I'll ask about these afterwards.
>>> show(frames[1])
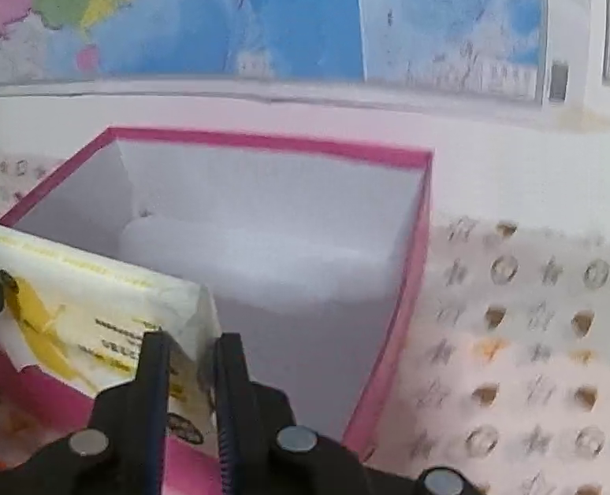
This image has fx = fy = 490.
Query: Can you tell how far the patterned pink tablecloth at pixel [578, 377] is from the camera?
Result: 30.5 cm
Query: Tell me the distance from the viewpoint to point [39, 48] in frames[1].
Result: 43.0 cm
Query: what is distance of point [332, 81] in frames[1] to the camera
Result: 35.0 cm
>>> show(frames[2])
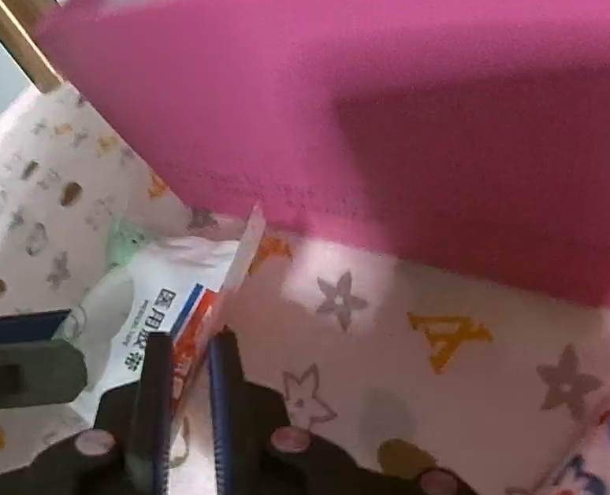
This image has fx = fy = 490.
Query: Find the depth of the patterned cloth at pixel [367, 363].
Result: 14.3 cm
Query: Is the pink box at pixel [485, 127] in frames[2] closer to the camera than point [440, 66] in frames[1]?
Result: yes
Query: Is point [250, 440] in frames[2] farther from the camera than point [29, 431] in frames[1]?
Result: no
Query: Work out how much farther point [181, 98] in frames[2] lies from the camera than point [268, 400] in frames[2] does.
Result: 3.9 cm
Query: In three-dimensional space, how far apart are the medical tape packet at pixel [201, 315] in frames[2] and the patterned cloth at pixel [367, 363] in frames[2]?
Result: 5.3 cm
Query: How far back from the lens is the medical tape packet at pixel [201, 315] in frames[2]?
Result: 12.4 cm
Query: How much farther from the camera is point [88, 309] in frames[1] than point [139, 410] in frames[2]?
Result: 4.8 cm
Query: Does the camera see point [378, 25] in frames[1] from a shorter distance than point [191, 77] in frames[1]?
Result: yes
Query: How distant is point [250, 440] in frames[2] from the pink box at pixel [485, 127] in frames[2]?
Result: 7.5 cm
